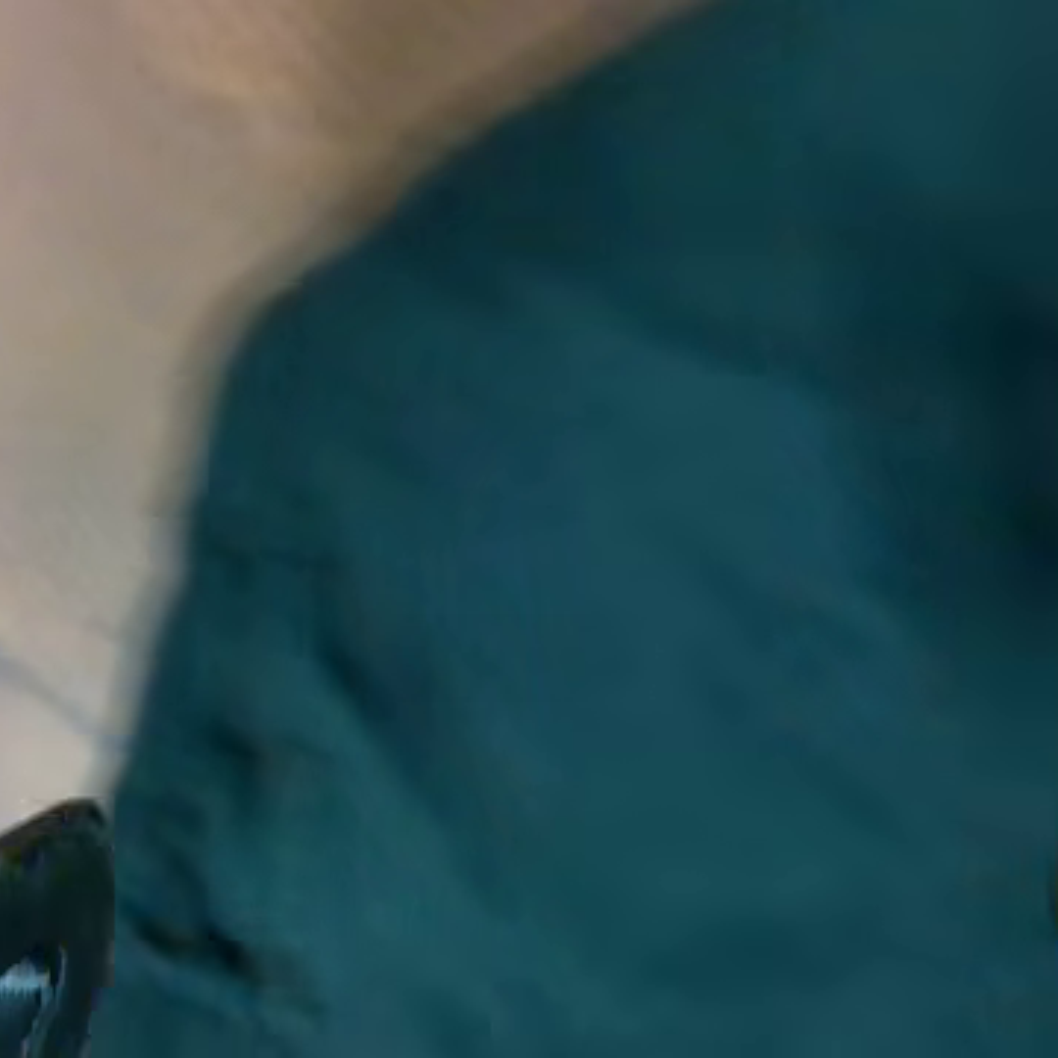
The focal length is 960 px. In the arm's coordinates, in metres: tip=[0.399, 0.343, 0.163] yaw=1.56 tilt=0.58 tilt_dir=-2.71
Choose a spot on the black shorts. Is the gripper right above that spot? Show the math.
Black shorts: at (762, 586)
Where the gripper would land: (750, 710)
Error right in the image ≈ 0.004 m
Error up in the image ≈ 0.034 m
Image right, in the arm's axes = (cos(yaw), sin(yaw)) = (cos(1.56), sin(1.56)) = (0.011, 1.000)
Image up, in the arm's axes = (-sin(yaw), cos(yaw)) = (-1.000, 0.011)
Move = error right · image right + error up · image up = 0.004 · (0.011, 1.000) + 0.034 · (-1.000, 0.011) = (-0.034, 0.004) m
New position = tip + move = (0.399, 0.343) + (-0.034, 0.004) = (0.365, 0.347) m
Length of the move = √((-0.034)² + 0.004²) = 0.034 m
Lined up (within 0.02 m)? 0.034 ≥ 0.02, so no
